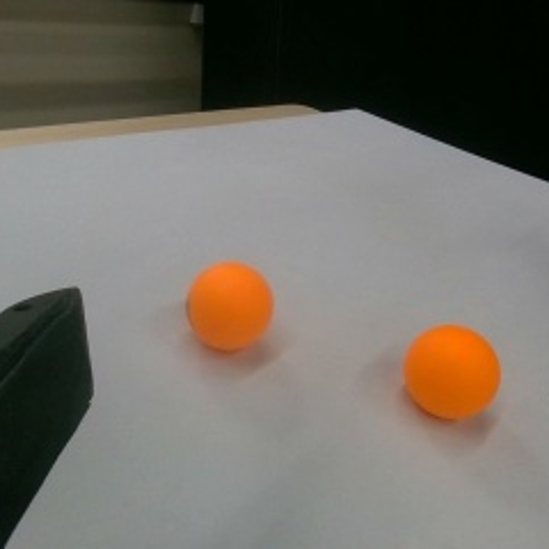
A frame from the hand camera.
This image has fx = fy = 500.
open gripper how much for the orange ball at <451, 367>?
1.5in
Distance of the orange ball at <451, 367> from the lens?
7.9in
